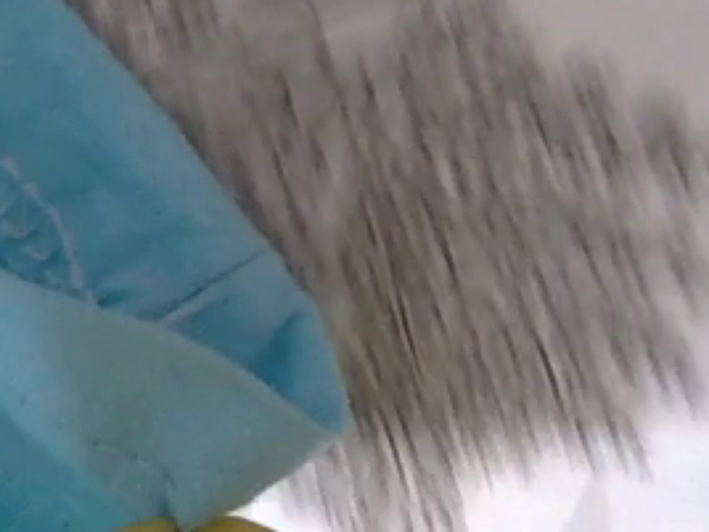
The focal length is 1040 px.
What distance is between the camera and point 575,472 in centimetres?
11.0

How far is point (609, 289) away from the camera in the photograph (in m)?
0.105

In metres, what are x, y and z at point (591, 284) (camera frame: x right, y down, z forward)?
(0.022, 0.002, 0.105)

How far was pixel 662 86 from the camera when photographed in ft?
0.327

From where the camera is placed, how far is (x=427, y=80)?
0.099m

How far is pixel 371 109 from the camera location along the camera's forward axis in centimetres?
10.0

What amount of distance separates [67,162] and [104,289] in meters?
0.013

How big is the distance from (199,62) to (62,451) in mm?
41

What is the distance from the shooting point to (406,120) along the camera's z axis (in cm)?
10.0

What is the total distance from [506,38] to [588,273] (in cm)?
2.4

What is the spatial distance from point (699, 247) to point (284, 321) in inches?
1.56

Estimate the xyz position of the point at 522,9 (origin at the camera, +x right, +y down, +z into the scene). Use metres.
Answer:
(0.015, -0.024, 0.098)

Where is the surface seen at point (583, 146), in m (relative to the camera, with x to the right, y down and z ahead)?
(0.021, -0.011, 0.101)

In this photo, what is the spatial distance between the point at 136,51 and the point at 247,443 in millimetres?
39

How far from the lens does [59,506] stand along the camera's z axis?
0.104 metres

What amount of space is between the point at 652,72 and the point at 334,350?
4.0 cm

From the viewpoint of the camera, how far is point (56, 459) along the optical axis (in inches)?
4.02

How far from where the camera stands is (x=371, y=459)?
4.31 inches
